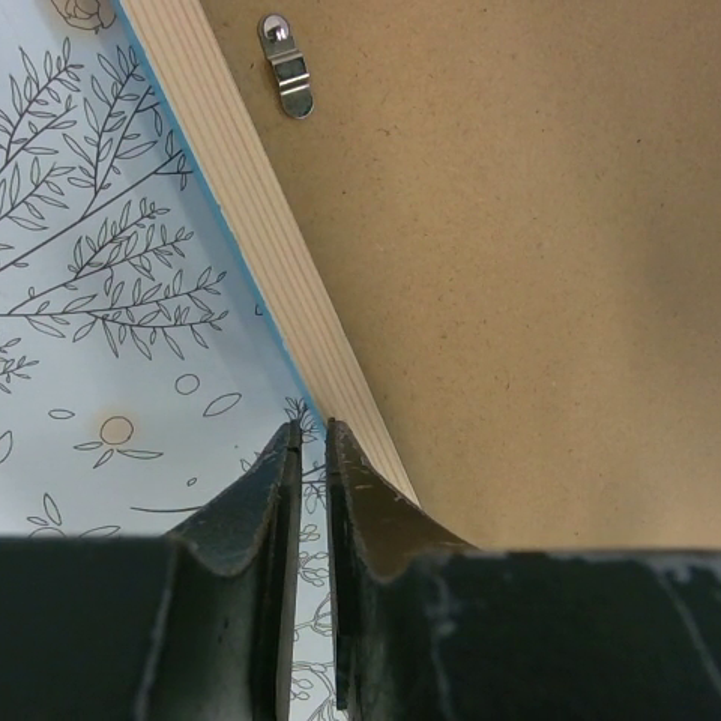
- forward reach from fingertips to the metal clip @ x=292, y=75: 5.5 cm.
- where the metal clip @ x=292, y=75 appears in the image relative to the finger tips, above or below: Above.
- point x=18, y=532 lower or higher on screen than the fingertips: Lower.
